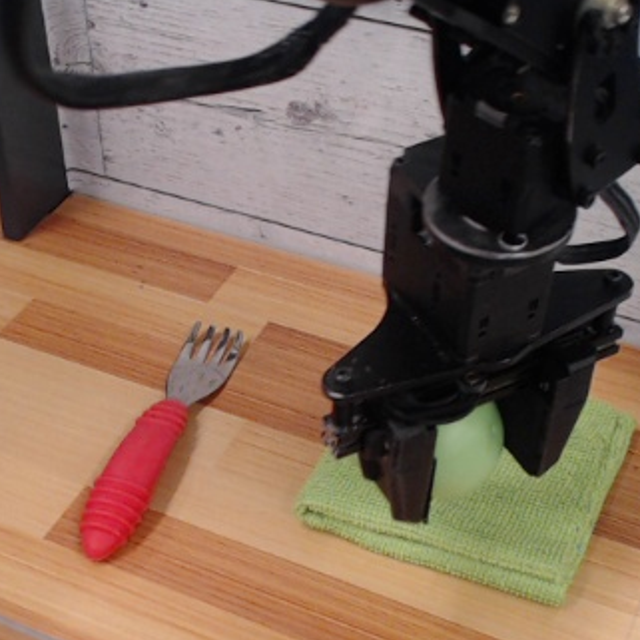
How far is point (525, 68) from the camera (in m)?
0.254
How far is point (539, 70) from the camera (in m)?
0.259
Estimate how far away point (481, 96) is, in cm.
29.3
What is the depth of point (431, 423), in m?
0.354
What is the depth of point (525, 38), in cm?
24.6
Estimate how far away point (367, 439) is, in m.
0.357
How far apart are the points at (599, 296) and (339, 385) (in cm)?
8.6
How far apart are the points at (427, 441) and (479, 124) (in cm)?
9.7
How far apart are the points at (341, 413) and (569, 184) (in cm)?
9.1
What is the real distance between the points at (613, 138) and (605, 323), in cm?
9.1
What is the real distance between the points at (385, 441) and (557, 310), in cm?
6.4
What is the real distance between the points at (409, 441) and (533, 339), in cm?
4.6
